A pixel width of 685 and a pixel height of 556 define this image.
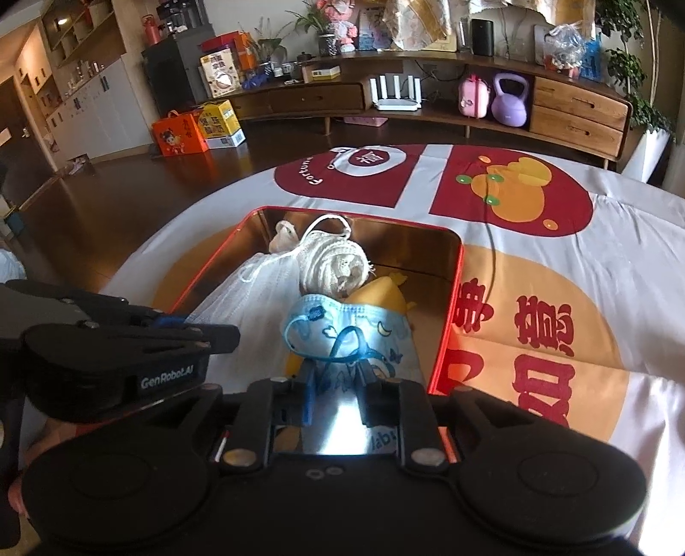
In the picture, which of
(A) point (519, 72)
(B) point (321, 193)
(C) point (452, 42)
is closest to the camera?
(B) point (321, 193)

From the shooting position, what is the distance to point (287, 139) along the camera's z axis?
1.755 m

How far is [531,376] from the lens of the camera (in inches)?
7.66

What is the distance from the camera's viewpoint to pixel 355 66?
1.397m

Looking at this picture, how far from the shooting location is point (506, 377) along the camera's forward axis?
0.199 m

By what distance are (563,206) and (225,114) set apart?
6.324 ft

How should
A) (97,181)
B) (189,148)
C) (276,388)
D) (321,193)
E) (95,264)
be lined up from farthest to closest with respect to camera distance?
(97,181) → (189,148) → (95,264) → (321,193) → (276,388)

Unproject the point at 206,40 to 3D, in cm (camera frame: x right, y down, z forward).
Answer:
(-89.5, -174.7, 156.4)

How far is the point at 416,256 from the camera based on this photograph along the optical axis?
0.823ft

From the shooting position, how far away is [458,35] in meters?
1.147

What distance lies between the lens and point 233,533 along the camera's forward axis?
0.120 ft

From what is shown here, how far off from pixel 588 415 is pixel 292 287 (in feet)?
0.774

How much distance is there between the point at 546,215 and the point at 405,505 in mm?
373

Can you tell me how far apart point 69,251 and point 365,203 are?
7.056 feet

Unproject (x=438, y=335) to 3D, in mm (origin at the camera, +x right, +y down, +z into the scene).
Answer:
(76, 32, 227)

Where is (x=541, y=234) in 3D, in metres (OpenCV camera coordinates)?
(0.221, -0.062, 0.288)

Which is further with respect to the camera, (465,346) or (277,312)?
(465,346)

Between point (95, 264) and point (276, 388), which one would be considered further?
point (95, 264)

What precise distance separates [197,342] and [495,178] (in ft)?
1.293

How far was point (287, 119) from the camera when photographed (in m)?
1.905

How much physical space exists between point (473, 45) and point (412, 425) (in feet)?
5.947

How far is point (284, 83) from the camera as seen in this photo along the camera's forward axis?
1520 mm

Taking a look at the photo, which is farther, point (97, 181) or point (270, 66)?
point (97, 181)
